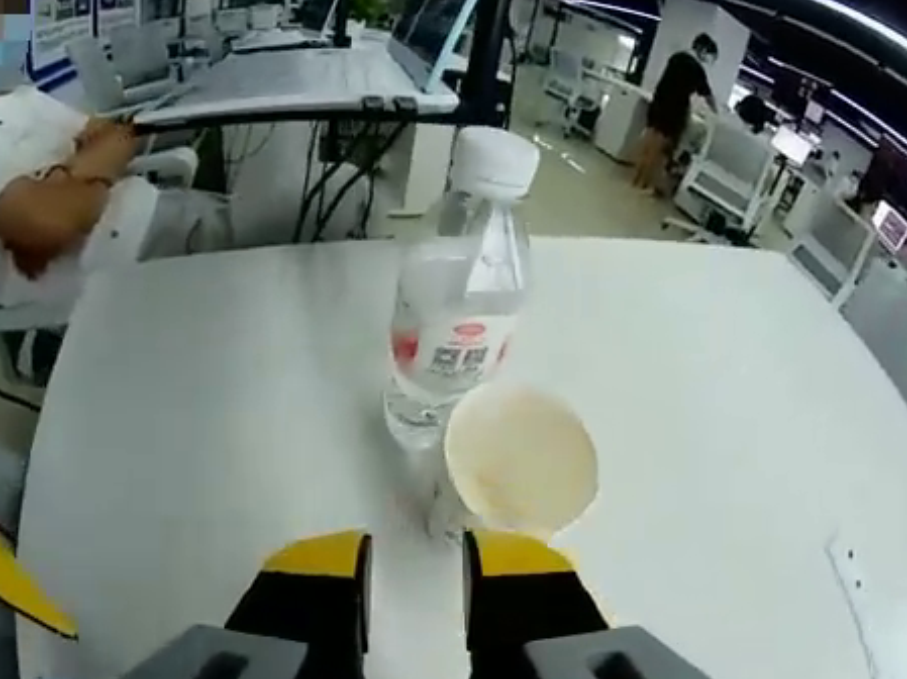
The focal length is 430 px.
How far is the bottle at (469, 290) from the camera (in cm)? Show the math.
Real size ≈ 5.1 cm
Edge pixels: (401, 279), (522, 300)
Size in the image = sqrt((522 - 401)^2 + (300 - 279)^2) = 123 px
Distance from the camera = focal length * real size / size in the image = 430 * 5.1 / 123 = 17.8 cm
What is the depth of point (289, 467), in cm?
22.7
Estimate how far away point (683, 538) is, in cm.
21.4
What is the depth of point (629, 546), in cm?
21.1
